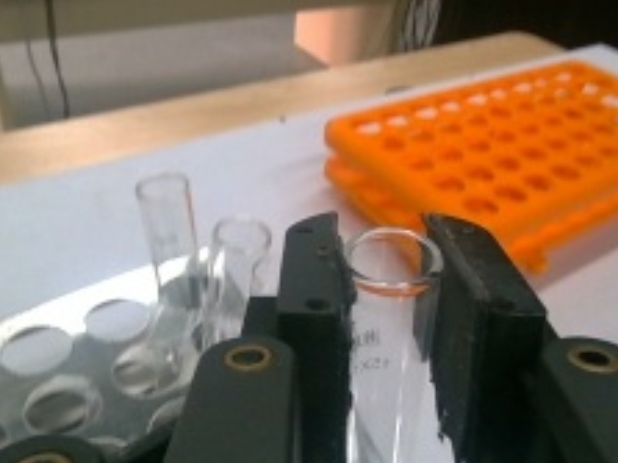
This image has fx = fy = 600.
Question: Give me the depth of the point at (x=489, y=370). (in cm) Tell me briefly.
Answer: Roughly 8.0 cm from the viewpoint.

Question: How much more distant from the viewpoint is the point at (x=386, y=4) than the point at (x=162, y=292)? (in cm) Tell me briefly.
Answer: By about 168.5 cm.

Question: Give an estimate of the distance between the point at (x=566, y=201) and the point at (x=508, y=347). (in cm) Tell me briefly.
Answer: Estimated: 25.2 cm.

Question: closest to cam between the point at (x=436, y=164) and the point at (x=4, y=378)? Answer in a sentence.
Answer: The nearer one is the point at (x=4, y=378).

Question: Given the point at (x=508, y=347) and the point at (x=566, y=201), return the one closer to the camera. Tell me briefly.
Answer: The point at (x=508, y=347), it seems.

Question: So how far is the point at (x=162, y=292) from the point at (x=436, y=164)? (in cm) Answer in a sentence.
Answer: That's roughly 17.9 cm.

